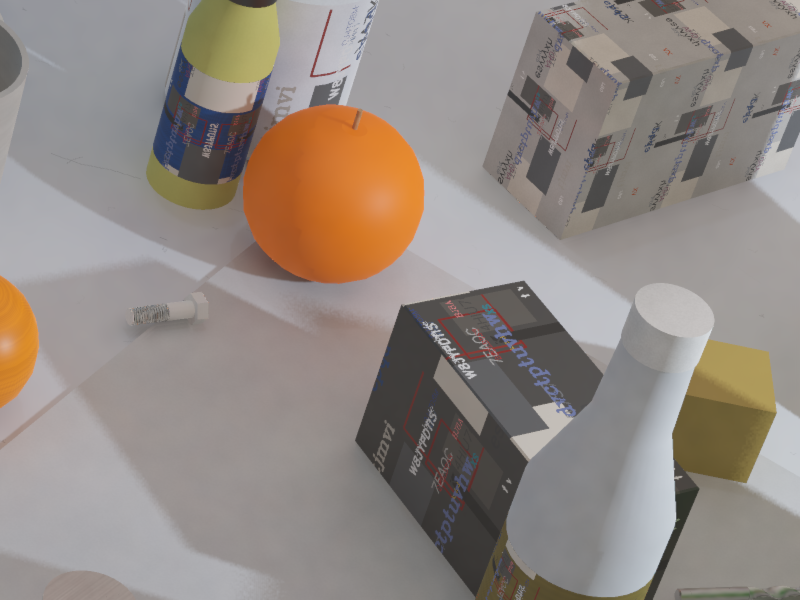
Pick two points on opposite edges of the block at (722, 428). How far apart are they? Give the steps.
Physical size ≈ 6.0 cm
Endpoints: (706, 474), (750, 348)
Size in the image = √((750 − 706)² + (474 − 348)²) = 133 px
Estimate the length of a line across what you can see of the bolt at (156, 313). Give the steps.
Physical size ≈ 3.7 cm
Endpoints: (126, 318), (208, 306)
Size in the image = √((208 − 126)² + (318 − 306)²) = 83 px
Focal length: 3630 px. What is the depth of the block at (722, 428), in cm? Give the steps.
Distance from the camera = focal length × physical size / size in the image = 3630 × 6.0 / 133 = 163.8 cm
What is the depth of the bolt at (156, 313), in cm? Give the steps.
Distance from the camera = focal length × physical size / size in the image = 3630 × 3.7 / 83 = 161.8 cm
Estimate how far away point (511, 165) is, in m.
1.74
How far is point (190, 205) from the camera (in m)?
1.67
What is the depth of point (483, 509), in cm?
149.6
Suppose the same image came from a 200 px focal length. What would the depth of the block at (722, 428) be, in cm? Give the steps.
Distance from the camera = focal length × physical size / size in the image = 200 × 6.0 / 133 = 9.0 cm
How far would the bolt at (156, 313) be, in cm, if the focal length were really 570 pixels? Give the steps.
Distance from the camera = focal length × physical size / size in the image = 570 × 3.7 / 83 = 25.4 cm
